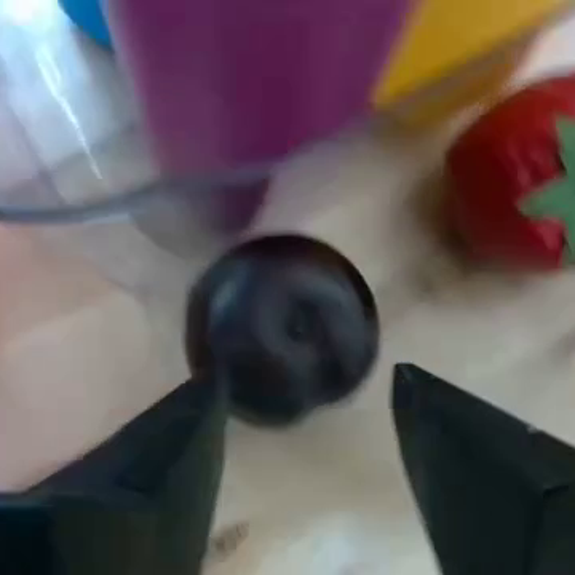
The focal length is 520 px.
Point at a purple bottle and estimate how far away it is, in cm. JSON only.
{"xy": [248, 80], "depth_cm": 10.2}
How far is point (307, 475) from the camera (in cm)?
17.4
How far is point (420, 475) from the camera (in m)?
0.092
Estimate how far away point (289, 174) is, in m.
0.195
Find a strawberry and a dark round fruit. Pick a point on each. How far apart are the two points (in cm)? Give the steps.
Strawberry: at (566, 168), depth: about 14.0 cm
Dark round fruit: at (283, 326), depth: about 13.3 cm
Gap across the image: about 8.8 cm
Depth gap = 14.0 - 13.3 = 0.7 cm
Distance = sqrt(gap across the image^2 + depth gap^2) = sqrt(8.8^2 + 0.7^2) = 8.8 cm
